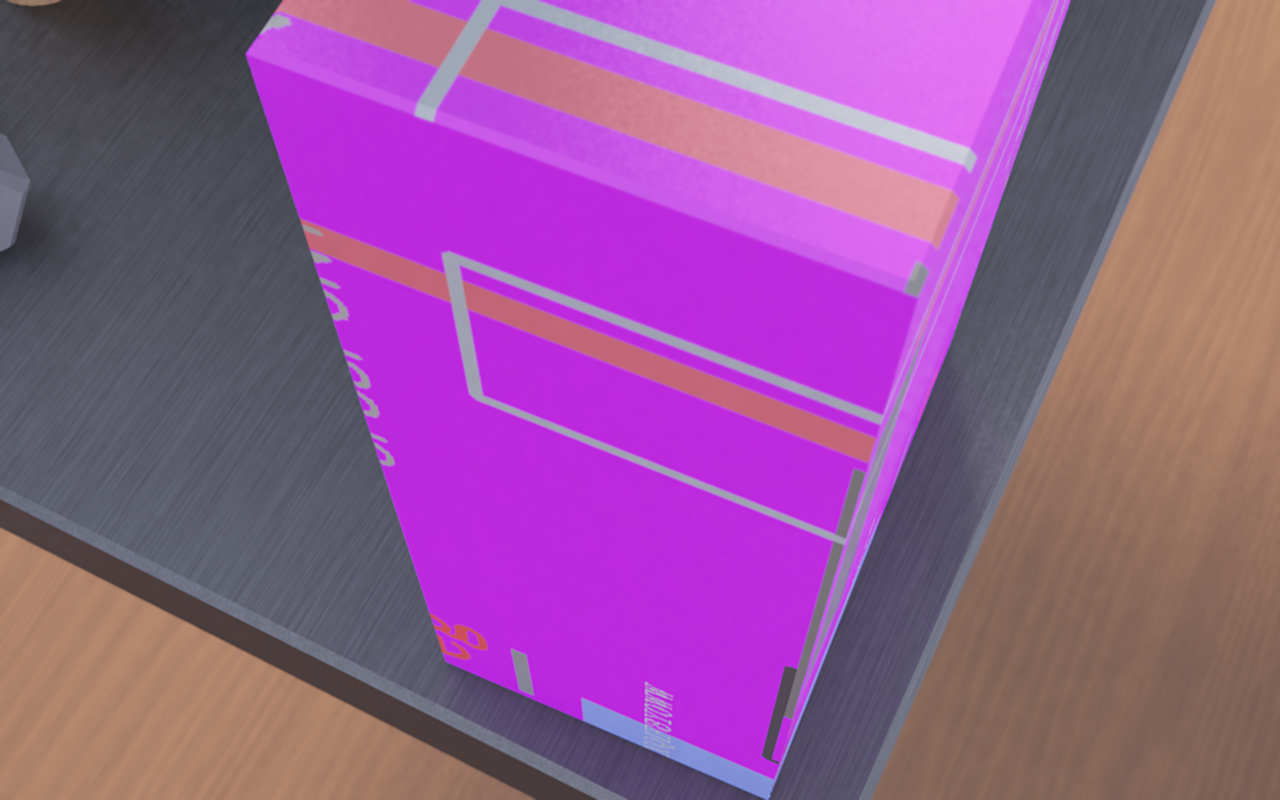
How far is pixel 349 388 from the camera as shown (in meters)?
0.323

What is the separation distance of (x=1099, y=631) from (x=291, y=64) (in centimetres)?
119.4

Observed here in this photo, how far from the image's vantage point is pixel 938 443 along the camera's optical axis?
1.043ft

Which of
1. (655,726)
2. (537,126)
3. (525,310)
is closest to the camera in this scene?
(537,126)

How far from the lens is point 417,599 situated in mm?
303

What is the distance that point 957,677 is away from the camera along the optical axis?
123.5 centimetres

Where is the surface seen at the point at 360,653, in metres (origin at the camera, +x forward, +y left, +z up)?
(0.298, 0.052, -0.047)

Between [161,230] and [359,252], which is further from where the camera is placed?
[161,230]

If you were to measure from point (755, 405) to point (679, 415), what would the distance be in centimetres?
1.2

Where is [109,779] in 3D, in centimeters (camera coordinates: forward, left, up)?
(119.8, 39.4, -28.2)

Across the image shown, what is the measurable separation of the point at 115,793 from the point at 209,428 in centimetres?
96.8

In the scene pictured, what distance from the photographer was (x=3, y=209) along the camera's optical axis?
32.6 centimetres

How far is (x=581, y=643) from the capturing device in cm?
25.2

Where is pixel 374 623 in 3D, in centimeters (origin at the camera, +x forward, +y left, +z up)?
(30.0, 4.9, -4.2)

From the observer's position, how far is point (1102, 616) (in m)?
1.258

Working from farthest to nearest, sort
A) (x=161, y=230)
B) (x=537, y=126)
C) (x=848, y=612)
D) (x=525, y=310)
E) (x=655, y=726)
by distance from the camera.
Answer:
(x=161, y=230) > (x=848, y=612) > (x=655, y=726) > (x=525, y=310) > (x=537, y=126)

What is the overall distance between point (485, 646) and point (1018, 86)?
0.146 meters

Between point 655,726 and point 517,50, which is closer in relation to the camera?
point 517,50

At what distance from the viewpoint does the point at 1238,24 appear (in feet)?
5.028

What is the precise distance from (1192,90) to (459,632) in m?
1.375

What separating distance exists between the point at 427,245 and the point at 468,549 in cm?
8.4

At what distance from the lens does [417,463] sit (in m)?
0.215

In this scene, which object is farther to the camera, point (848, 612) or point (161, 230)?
point (161, 230)
